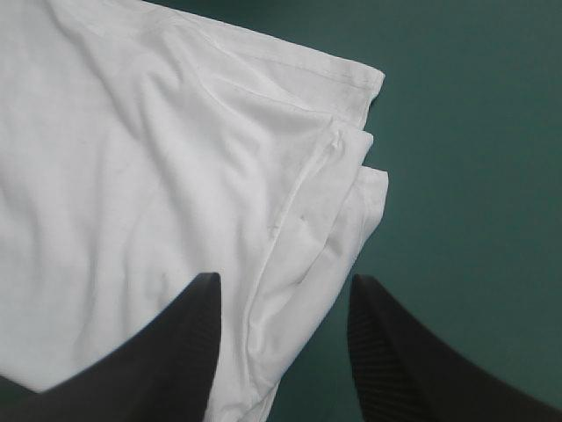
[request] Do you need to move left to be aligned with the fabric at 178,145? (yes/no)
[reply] Yes
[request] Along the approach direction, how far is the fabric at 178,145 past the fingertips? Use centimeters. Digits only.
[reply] 25.1
